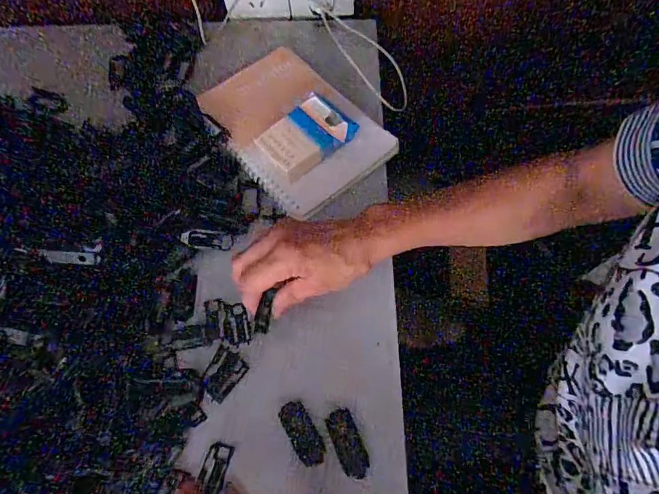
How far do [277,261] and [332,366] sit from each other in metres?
0.115

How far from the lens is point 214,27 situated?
0.541 m

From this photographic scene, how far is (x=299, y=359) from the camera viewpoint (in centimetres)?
36.4

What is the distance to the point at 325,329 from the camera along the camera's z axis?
0.376m

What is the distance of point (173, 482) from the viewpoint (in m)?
0.313

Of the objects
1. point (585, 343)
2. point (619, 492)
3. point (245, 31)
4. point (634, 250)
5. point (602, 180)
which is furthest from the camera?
point (245, 31)

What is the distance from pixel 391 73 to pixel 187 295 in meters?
0.388

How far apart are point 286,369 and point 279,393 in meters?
0.021

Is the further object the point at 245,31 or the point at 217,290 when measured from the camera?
the point at 245,31

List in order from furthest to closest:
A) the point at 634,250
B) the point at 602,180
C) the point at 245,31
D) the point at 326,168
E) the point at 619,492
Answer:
the point at 245,31
the point at 326,168
the point at 602,180
the point at 634,250
the point at 619,492

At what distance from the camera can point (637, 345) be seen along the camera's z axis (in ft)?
0.752

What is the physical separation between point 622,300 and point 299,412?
247mm

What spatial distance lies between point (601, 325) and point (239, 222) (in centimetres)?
31.6

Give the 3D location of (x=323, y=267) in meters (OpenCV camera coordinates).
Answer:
(-0.005, 0.016, 0.322)

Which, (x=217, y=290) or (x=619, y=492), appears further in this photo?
(x=217, y=290)

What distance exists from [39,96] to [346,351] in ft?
1.595

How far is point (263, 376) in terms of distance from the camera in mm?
354

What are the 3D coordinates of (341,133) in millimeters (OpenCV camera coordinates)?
(13, -119, 429)

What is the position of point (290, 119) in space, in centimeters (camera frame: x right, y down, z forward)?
(-4.0, -13.1, 42.3)

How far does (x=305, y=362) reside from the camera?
363mm

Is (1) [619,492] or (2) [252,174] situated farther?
(2) [252,174]

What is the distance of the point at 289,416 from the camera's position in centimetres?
34.0

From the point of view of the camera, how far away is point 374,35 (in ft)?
1.853
